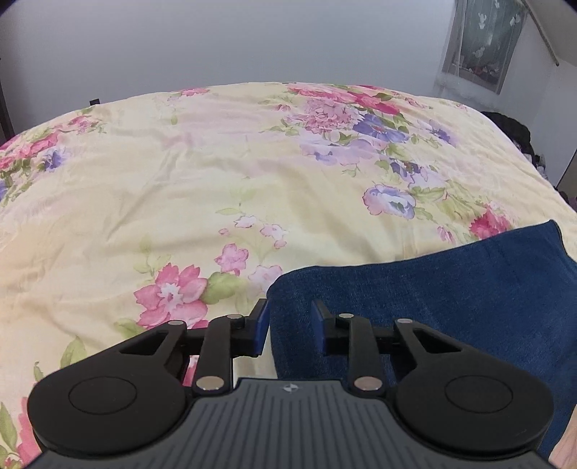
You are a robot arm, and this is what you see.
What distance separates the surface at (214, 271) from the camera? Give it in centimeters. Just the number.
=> 24.3
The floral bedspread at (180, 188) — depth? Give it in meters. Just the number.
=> 0.311
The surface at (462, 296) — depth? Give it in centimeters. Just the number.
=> 22.7
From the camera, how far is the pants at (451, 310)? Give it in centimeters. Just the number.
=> 21.7
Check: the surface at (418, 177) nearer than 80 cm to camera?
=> yes
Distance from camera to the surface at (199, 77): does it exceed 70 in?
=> no
